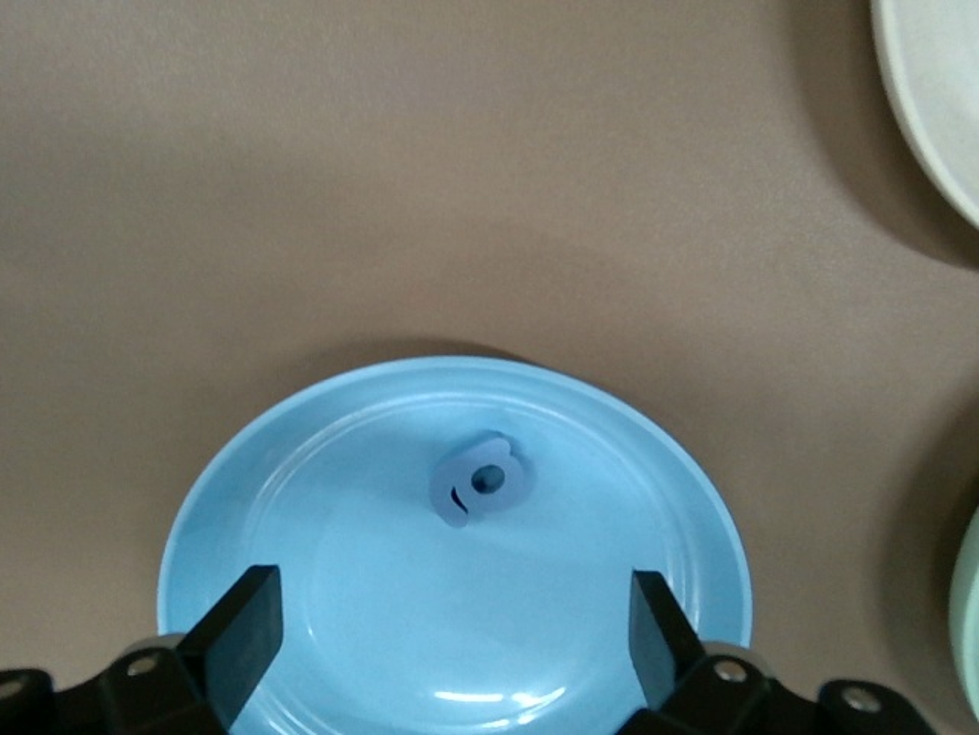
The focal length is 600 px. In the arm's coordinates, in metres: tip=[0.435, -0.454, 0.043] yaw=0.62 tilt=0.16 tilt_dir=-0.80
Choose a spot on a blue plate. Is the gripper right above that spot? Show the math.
Blue plate: pixel (430, 627)
Spot straight below the gripper: (461, 525)
Offset right in the picture ≈ -0.013 m
Offset up in the picture ≈ -0.045 m
Picture right, in the arm's axes = (cos(yaw), sin(yaw)) = (cos(0.62), sin(0.62)) = (0.814, 0.581)
Picture up, in the arm's axes = (-sin(yaw), cos(yaw)) = (-0.581, 0.814)
Move = offset right × picture right + offset up × picture up = -0.013 × (0.814, 0.581) + (-0.045) × (-0.581, 0.814) = (0.016, -0.044) m
Goal = tip + move = (0.435, -0.454) + (0.016, -0.044) = (0.451, -0.498) m
Distance to move = √(0.016² + (-0.044)²) = 0.047 m
Lined up (within 0.02 m)? 0.047 ≥ 0.02, so no
